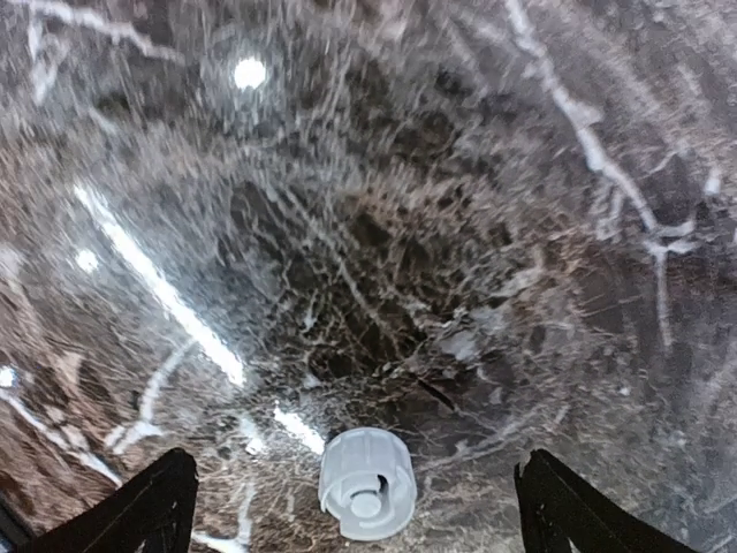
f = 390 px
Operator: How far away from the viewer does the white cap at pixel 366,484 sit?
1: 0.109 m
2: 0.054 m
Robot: 1
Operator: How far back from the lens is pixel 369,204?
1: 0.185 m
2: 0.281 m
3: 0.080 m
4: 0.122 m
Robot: 4
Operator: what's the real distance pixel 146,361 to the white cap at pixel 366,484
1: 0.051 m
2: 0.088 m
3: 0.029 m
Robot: 2
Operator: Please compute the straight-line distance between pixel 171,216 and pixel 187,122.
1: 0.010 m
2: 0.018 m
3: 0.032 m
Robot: 3
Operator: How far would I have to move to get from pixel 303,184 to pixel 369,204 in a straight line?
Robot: 0.022 m
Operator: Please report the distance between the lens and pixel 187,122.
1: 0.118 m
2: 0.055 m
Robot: 1
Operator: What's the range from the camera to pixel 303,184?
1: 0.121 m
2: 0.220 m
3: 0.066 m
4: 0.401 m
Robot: 1
